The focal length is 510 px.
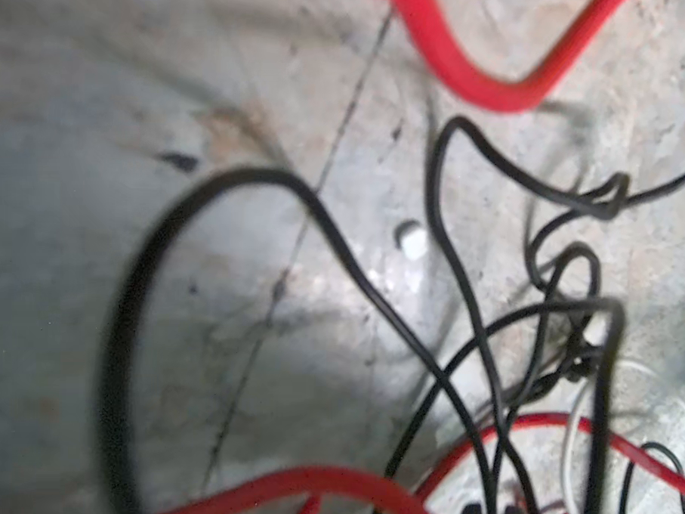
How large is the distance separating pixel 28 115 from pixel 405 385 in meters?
0.060

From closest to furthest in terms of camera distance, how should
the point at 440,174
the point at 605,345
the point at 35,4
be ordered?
the point at 35,4
the point at 440,174
the point at 605,345

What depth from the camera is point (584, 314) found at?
0.326 ft

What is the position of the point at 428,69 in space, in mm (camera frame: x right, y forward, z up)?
(12, 68, 24)

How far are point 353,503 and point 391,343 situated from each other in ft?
0.094

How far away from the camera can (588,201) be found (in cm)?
8.7

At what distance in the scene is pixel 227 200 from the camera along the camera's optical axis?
0.216ft

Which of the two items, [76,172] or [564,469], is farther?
[564,469]

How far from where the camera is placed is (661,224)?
4.02 inches

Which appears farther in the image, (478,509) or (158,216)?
(478,509)

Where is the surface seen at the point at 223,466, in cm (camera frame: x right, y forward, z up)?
(-1.5, 8.0, -2.7)

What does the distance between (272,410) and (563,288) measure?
0.057 m

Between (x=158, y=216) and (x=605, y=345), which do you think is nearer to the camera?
(x=158, y=216)

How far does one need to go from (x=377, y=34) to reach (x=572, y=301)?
6.2cm

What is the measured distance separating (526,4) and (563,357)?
0.218 ft

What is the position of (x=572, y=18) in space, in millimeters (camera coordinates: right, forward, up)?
(36, 73, 36)

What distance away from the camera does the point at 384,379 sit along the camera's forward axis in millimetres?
85

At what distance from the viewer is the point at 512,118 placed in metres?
0.076

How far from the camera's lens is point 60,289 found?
6.3cm

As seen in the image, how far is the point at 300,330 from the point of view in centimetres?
7.6

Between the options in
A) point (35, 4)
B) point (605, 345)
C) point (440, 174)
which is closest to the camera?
point (35, 4)

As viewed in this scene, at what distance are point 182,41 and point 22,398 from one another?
39mm

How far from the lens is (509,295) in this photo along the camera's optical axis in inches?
3.55
